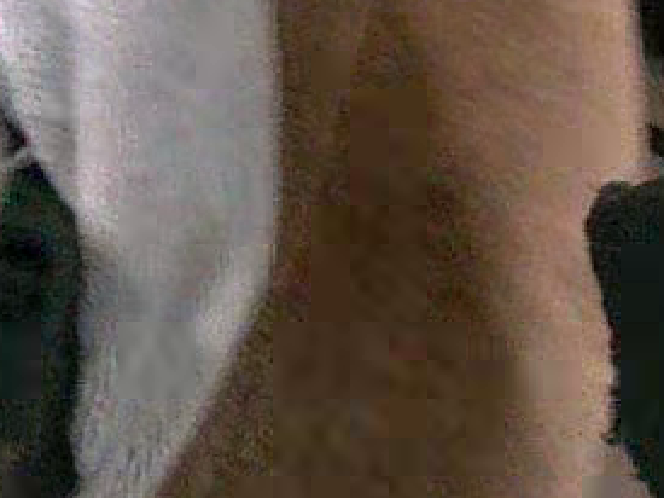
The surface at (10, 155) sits 72 mm from the camera.
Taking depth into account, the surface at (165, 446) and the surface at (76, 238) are 24 mm apart.
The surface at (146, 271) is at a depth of 82 mm.
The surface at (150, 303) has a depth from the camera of 83 mm.
